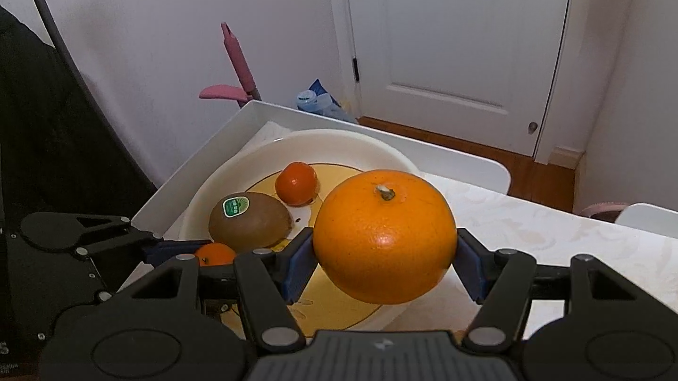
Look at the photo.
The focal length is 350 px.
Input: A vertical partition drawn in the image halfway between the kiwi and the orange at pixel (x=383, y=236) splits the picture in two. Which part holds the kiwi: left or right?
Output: left
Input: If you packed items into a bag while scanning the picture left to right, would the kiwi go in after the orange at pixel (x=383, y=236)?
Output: no
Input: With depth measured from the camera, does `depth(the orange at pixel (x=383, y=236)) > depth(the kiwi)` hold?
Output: no
